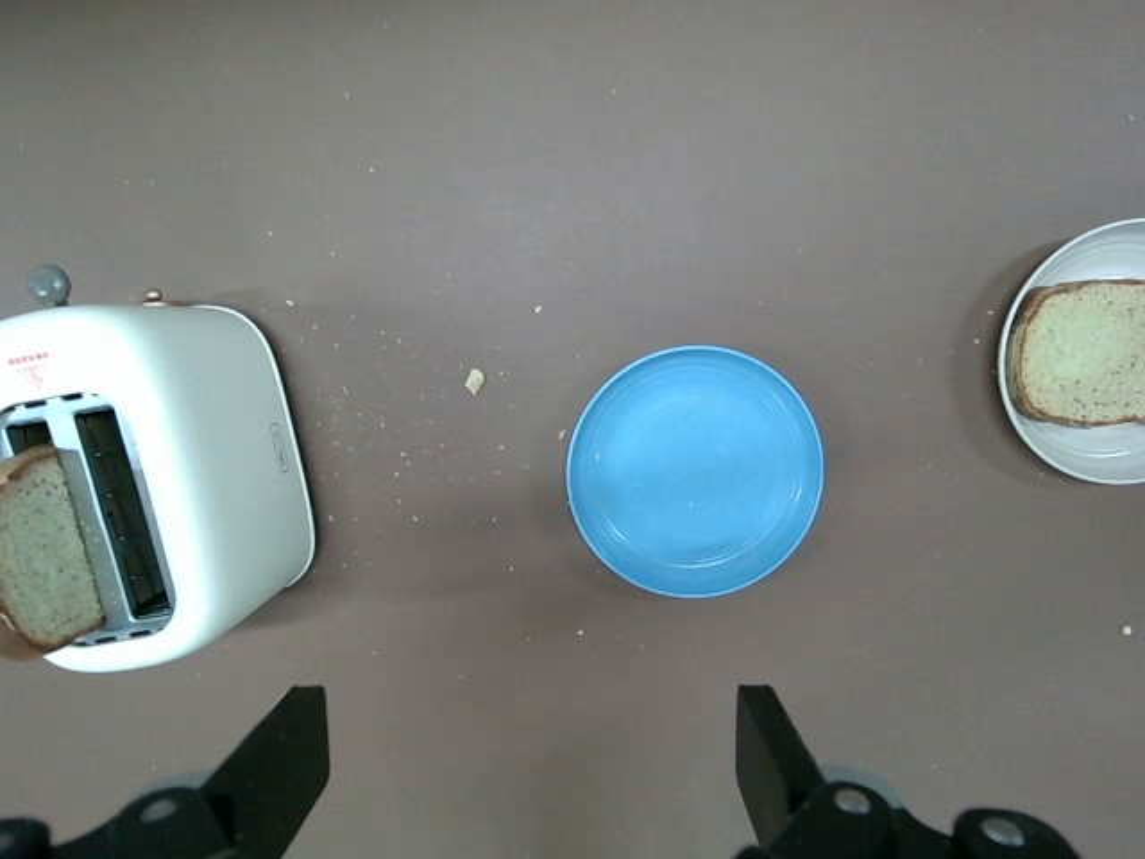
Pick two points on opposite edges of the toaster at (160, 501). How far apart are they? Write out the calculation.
Actual size: about 20.9 cm
Opposite edges: (117, 307), (193, 649)
Size in the image = sqrt((193 - 117)^2 + (649 - 307)^2) = 350 px
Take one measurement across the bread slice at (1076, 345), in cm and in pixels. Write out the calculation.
Actual size: about 10.6 cm
Opposite edges: (1076, 281), (1076, 425)
Size in the image = 425 - 281 = 144 px
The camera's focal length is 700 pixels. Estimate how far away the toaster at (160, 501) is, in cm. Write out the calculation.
Distance from the camera = focal length * actual size / size in the image = 700 * 20.9 / 350 = 41.8 cm
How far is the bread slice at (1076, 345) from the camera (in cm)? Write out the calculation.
Distance from the camera = focal length * actual size / size in the image = 700 * 10.6 / 144 = 51.5 cm
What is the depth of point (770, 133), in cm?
51.6
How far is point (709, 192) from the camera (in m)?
0.523
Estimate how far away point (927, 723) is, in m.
0.586
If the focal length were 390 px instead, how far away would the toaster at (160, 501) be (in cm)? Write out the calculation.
Distance from the camera = focal length * actual size / size in the image = 390 * 20.9 / 350 = 23.3 cm
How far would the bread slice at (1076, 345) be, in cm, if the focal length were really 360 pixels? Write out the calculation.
Distance from the camera = focal length * actual size / size in the image = 360 * 10.6 / 144 = 26.5 cm
